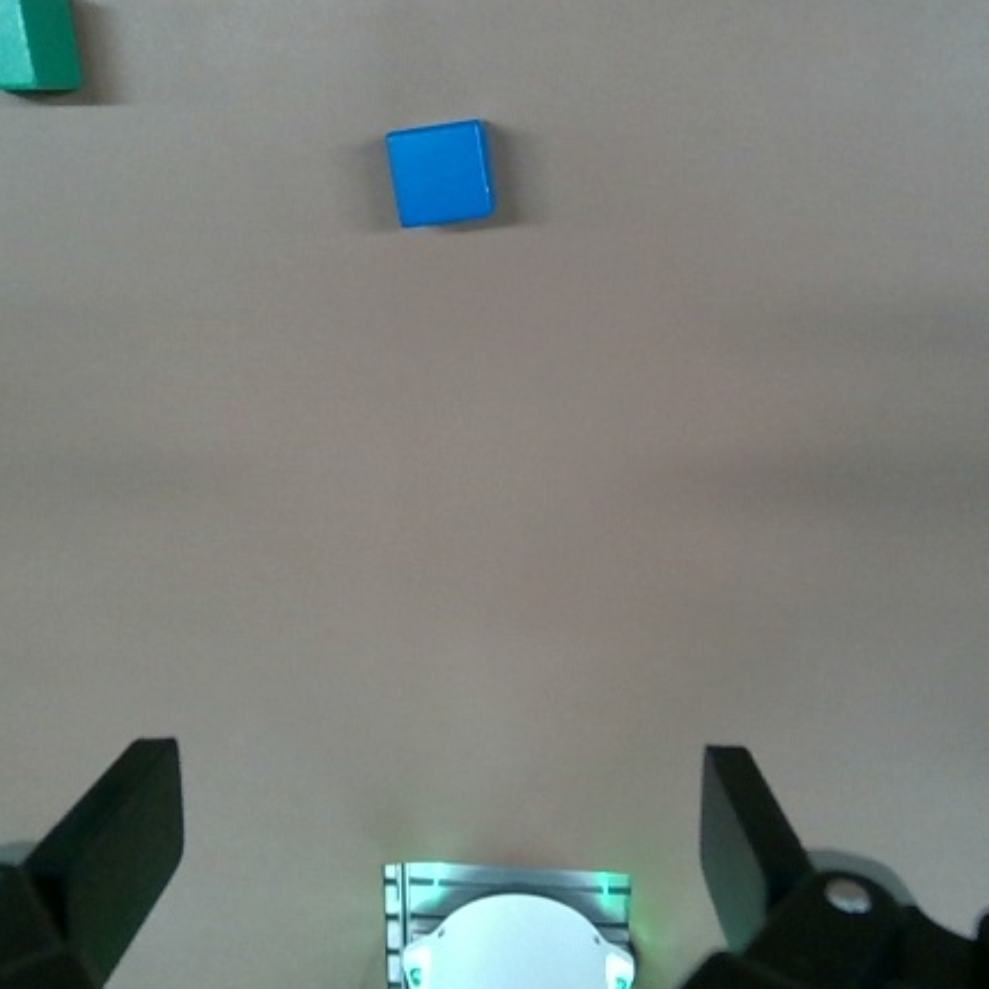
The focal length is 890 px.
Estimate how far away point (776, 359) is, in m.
0.54
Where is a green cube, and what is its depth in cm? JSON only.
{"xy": [3, 35], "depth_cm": 44.7}
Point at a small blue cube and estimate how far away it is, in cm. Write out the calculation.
Location: (441, 161)
Opposite edges: (434, 127), (449, 222)
Size in pixels = sqrt((449 - 434)**2 + (222 - 127)**2) = 96 px
True size ~ 4.9 cm
Distance from the camera = focal length * true size / size in pixels = 890 * 4.9 / 96 = 45.4 cm
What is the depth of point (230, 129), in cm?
50.7
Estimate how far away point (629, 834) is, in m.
0.68
